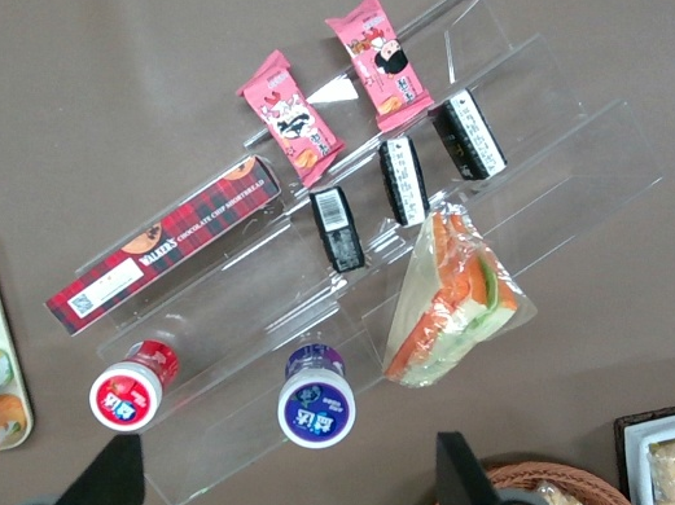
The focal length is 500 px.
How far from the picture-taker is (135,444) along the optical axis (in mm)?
130

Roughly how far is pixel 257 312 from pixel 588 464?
0.45 meters

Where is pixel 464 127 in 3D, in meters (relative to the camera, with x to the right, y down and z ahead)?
(0.104, -0.103, 0.415)

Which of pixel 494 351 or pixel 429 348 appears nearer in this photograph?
pixel 429 348

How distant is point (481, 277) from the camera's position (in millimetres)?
335

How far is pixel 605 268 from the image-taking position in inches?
23.06

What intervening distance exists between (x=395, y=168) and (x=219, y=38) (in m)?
0.26

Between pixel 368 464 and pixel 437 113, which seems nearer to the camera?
pixel 437 113

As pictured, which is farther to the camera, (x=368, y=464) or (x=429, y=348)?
(x=368, y=464)

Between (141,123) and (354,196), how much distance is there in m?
0.24

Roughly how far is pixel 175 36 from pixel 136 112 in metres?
0.09

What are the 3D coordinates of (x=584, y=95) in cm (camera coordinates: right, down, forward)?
(27.3, -17.4, 55.8)

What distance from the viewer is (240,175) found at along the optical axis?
0.44 m

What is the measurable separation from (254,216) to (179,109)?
0.14 m

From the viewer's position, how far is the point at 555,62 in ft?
1.81

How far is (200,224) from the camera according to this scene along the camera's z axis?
445 millimetres

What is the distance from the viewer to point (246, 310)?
56.5cm

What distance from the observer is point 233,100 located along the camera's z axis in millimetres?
540

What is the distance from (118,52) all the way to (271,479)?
519 mm

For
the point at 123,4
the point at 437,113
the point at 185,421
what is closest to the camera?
the point at 437,113

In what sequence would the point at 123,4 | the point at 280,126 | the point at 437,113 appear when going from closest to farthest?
the point at 437,113
the point at 280,126
the point at 123,4

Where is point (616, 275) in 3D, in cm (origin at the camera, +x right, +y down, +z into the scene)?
(32.6, 2.7, 58.7)

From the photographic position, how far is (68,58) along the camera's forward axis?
0.53 metres
